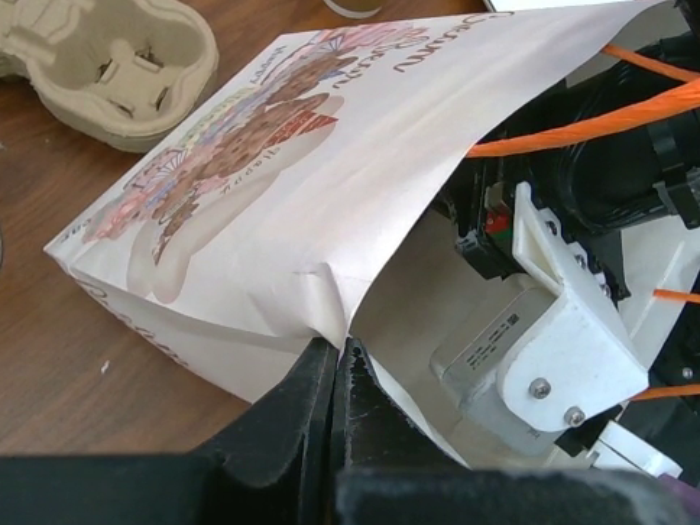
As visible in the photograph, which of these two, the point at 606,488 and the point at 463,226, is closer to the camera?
the point at 606,488

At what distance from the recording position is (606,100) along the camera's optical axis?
17.8 centimetres

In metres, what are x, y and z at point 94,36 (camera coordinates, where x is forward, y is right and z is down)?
(0.386, -0.175, -0.154)

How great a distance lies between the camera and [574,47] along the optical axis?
153 mm

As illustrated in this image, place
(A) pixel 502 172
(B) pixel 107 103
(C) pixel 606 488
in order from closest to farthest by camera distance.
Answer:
(C) pixel 606 488
(A) pixel 502 172
(B) pixel 107 103

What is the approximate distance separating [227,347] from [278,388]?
70 mm

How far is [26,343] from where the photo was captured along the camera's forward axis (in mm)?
374

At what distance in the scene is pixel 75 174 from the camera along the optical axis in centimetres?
40.6

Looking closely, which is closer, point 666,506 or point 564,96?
point 666,506

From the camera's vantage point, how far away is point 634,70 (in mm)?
175

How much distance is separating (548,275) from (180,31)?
33.0 cm

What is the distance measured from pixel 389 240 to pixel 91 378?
312mm

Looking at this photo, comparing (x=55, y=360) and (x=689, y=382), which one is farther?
(x=689, y=382)

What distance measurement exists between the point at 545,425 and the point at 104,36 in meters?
0.386

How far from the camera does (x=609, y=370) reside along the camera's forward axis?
15.3 cm

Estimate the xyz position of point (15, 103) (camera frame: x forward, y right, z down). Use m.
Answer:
(0.409, -0.241, -0.115)

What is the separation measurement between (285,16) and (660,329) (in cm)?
38.0

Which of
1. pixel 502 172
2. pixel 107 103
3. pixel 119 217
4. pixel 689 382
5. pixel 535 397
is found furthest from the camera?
pixel 689 382

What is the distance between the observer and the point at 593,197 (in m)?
0.183

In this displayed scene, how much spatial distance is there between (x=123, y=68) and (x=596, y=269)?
0.359 m

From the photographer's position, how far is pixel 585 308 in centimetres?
15.0

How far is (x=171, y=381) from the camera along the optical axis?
0.387 m

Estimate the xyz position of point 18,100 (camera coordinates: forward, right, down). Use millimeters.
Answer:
(411, -240, -117)
